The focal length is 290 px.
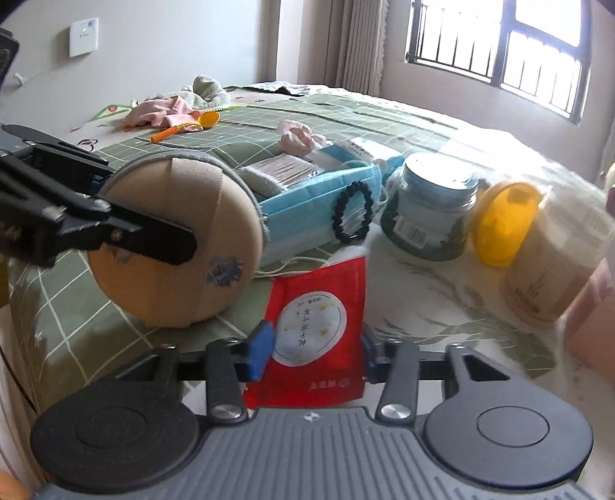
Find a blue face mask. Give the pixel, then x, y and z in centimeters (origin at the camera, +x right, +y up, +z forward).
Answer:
(319,215), at (0.6, 3.6, 22.4)

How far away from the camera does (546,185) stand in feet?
1.623

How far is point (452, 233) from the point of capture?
21.3 centimetres

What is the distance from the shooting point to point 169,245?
0.119 metres

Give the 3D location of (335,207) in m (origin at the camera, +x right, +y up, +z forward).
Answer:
(0.019, 0.044, 0.231)

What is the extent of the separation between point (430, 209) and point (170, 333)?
204 millimetres

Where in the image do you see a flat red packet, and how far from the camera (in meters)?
[315, 323], 0.135 meters

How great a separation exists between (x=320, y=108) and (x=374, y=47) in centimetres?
150.0

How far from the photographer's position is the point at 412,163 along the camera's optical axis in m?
0.219

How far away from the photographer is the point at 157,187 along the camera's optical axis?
0.115 meters

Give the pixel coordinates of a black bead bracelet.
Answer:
[352, 217]

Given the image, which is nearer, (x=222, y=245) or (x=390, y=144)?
(x=222, y=245)

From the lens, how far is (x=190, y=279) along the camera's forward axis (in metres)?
0.140

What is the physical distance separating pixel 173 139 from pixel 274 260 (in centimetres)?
40.0

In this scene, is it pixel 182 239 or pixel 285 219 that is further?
pixel 285 219

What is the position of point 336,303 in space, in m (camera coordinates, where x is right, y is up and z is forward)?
(0.012, -0.021, 0.140)

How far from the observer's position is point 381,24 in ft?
4.979

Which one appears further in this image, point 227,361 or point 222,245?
point 222,245

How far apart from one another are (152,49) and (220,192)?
1.421 metres

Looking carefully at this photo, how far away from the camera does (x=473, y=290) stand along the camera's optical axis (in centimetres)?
21.3
